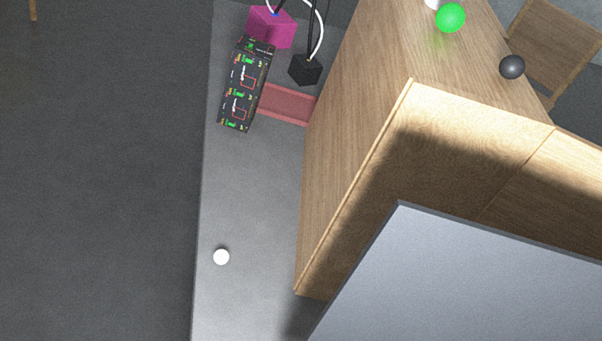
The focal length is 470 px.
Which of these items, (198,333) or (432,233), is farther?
(198,333)

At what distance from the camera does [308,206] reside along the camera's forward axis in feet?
2.853

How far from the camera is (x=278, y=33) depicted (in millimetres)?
1345

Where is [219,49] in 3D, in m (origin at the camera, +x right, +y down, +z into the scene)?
(-0.224, -0.333, 1.290)

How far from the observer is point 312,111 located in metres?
1.208

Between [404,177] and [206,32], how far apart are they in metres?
2.405

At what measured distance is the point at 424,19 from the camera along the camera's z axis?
0.667 metres

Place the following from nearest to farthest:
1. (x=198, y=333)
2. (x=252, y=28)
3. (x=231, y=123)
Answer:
(x=198, y=333) → (x=231, y=123) → (x=252, y=28)

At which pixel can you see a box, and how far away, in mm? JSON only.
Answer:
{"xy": [245, 82], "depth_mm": 983}

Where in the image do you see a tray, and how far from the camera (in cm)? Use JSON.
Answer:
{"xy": [286, 104], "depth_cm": 119.5}

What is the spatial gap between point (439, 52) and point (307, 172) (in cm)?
43.7

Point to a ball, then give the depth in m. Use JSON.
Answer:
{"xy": [450, 17], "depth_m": 0.626}

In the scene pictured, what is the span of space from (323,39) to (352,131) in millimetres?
906

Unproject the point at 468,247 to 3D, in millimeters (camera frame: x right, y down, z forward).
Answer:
(131, 60, 368)

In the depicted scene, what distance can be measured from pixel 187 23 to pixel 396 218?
2.678 metres

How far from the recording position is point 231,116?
1044mm

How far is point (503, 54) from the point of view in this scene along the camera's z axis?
666 millimetres

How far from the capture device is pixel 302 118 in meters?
1.173

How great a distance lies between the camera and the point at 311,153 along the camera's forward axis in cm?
98.2
